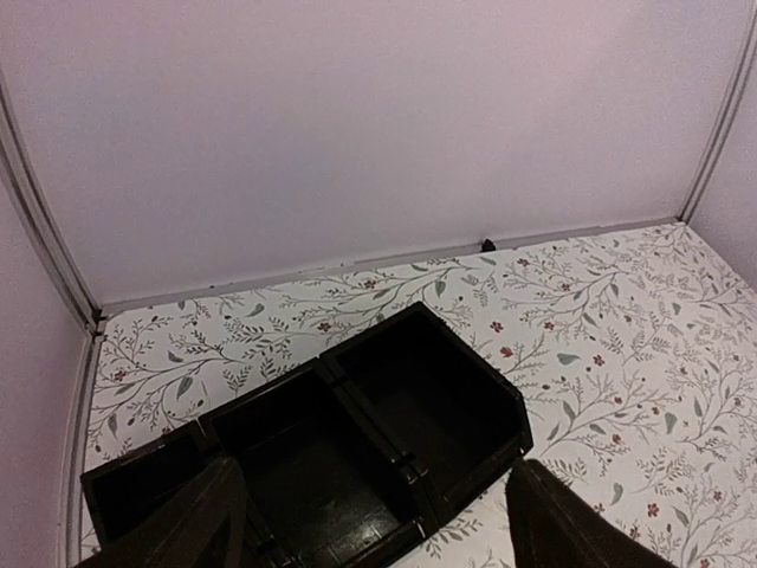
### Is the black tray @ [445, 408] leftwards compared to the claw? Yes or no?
No.

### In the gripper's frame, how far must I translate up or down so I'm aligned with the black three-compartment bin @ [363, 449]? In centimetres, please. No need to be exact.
Down 18 centimeters.

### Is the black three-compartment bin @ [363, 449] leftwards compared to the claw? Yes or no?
Yes.

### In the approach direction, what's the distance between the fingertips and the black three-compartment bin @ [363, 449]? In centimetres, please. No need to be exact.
~17 centimeters.

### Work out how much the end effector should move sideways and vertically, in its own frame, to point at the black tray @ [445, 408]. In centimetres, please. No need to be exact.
Right 7 centimeters, down 21 centimeters.

